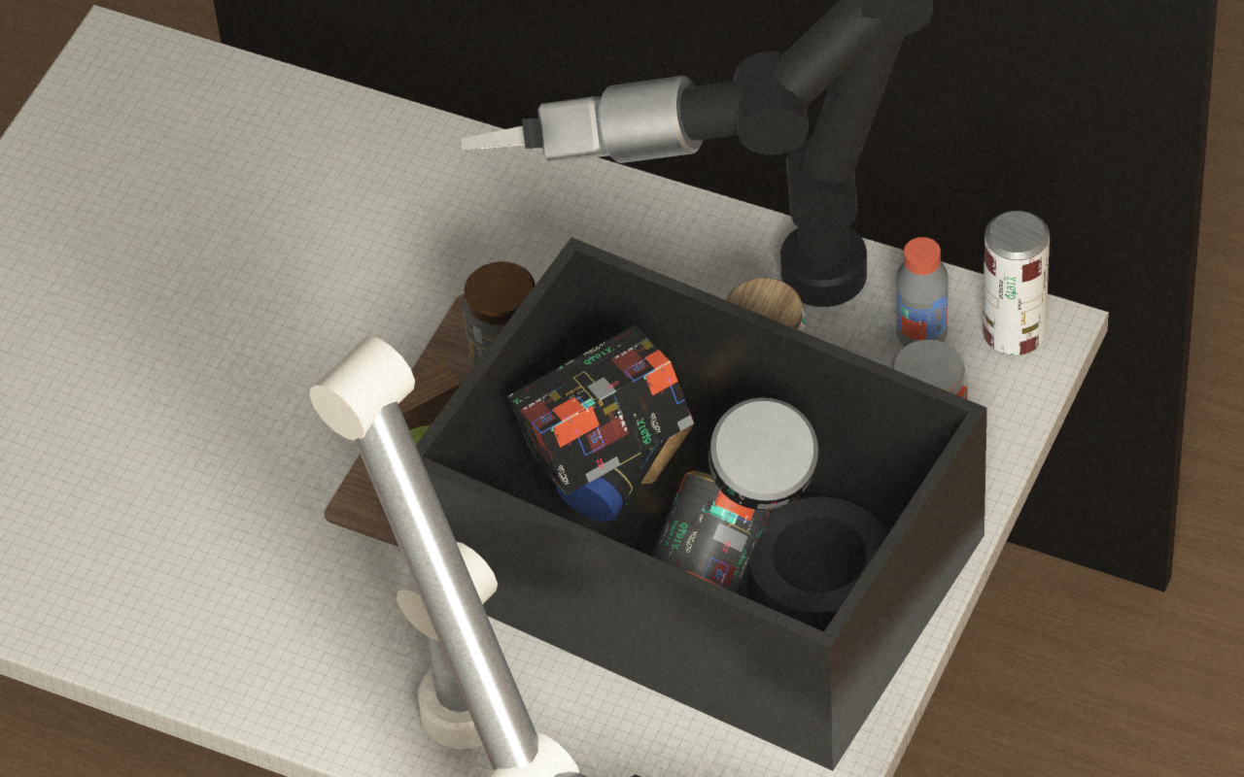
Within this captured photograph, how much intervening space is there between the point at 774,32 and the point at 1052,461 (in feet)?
1.891

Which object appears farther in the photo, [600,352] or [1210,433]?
[1210,433]

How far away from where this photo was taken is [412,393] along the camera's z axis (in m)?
3.621

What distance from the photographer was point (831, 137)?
139.73 inches

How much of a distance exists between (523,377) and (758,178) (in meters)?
0.622

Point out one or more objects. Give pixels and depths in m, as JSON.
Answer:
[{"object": "bottle", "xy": [921, 293], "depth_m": 3.601}]

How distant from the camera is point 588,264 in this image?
3530 millimetres

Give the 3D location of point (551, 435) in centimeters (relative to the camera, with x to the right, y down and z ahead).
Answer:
(-5.5, 3.7, 340.5)

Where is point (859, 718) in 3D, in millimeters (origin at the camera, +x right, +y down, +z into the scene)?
(187, 260, 3412)

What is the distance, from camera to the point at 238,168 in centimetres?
382.8

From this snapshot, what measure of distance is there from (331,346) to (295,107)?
280 millimetres

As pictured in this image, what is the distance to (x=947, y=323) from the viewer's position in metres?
3.656

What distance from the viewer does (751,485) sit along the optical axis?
11.131 ft

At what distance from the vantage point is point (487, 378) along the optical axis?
346.0cm

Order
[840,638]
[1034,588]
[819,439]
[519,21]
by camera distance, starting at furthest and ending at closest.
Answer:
[1034,588] → [519,21] → [819,439] → [840,638]

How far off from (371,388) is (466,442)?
322 mm

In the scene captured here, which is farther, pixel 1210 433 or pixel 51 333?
pixel 1210 433

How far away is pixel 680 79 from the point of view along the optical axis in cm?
347.7
